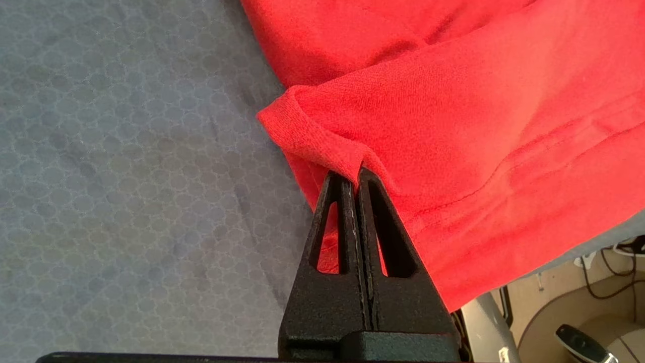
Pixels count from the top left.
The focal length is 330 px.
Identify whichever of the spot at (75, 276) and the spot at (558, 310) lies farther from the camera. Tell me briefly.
I'd go with the spot at (558, 310).

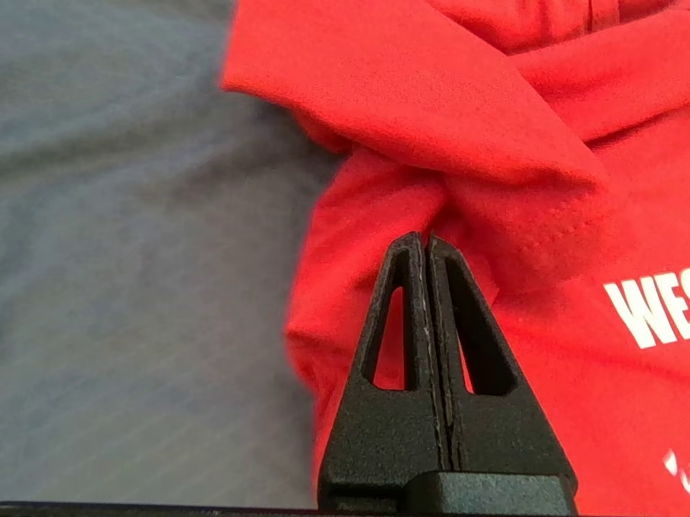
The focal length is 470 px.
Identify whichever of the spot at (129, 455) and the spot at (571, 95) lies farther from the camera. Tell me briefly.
I'd go with the spot at (571, 95).

